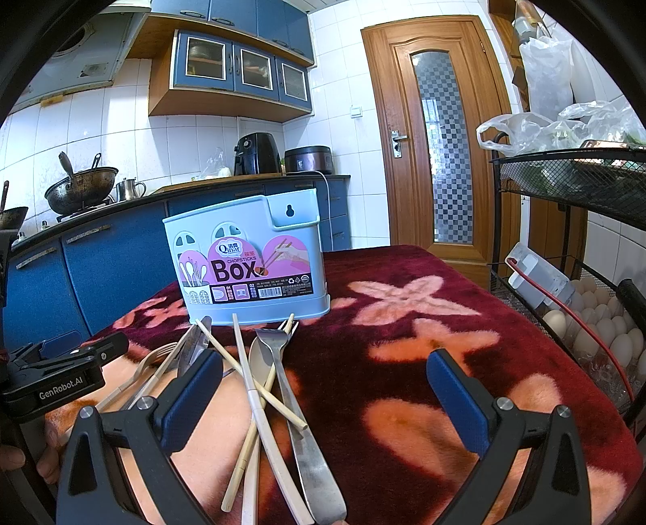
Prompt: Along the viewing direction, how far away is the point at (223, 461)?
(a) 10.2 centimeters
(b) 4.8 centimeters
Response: (a) 10.2 centimeters

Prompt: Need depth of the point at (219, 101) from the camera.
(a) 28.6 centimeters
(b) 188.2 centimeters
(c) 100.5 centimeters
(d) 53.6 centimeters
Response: (c) 100.5 centimeters

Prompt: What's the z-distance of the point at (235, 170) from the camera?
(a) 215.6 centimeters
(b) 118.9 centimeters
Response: (b) 118.9 centimeters

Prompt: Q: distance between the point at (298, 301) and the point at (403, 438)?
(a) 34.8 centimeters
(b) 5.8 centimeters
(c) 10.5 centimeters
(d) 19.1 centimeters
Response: (d) 19.1 centimeters

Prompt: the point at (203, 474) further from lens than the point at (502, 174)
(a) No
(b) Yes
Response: (a) No

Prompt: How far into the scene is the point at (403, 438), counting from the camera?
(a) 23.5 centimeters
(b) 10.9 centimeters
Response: (b) 10.9 centimeters

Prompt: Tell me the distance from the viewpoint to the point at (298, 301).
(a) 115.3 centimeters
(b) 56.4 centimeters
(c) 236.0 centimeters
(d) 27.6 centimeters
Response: (d) 27.6 centimeters

